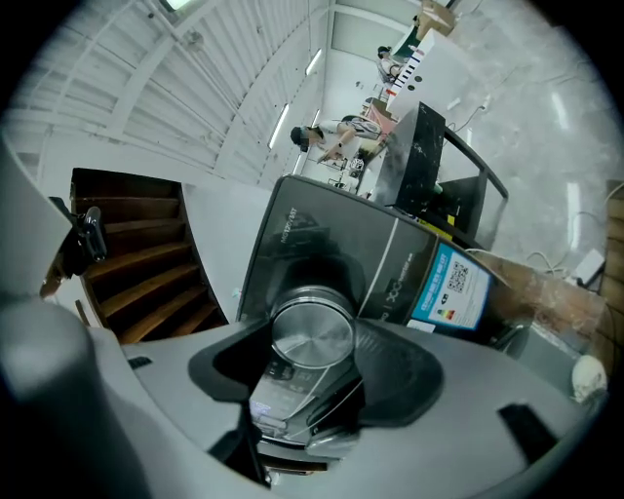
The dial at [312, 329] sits 91 millimetres from the camera.
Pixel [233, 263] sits 1596 millimetres from the camera.
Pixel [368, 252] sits 101 millimetres from the camera.
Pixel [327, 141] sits 1207 millimetres from the camera.
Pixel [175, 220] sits 1336 millimetres from the camera.
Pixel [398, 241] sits 99 millimetres from the camera.
